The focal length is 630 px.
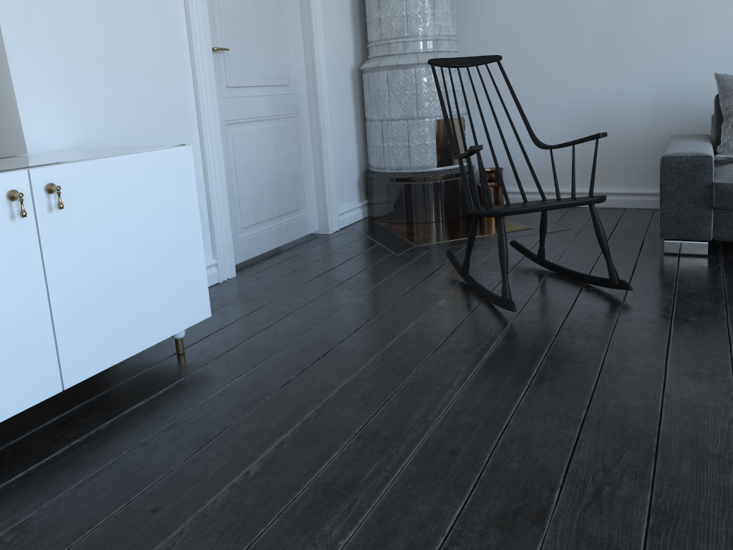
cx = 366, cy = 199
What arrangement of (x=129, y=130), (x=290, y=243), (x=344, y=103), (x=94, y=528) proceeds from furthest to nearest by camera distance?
1. (x=344, y=103)
2. (x=290, y=243)
3. (x=129, y=130)
4. (x=94, y=528)

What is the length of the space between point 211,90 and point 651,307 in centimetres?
213

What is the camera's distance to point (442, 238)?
367 centimetres

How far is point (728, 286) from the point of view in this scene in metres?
2.53

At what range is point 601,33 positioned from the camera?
404 centimetres

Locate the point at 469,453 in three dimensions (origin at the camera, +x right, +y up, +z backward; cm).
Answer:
(25, -61, -151)

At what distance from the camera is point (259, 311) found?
2.63 meters

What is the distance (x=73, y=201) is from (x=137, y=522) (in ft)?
2.80

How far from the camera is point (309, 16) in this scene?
3775 mm

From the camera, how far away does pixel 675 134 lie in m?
3.94

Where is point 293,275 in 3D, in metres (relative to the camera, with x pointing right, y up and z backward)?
(-0.36, -0.37, -3.12)

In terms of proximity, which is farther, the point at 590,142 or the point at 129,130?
the point at 590,142

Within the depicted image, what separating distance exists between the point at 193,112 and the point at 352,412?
173cm

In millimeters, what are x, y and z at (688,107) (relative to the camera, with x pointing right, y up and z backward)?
(1986, 567, -3883)

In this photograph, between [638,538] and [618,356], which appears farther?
[618,356]

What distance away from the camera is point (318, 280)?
3.01 meters

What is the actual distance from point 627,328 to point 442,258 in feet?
3.91

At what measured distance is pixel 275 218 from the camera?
11.9ft

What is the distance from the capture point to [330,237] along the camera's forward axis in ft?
12.8

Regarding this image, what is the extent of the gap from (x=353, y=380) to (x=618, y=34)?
308cm

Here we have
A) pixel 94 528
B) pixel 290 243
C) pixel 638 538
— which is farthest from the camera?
pixel 290 243

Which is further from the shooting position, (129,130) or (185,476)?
(129,130)

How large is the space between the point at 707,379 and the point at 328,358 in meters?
1.14
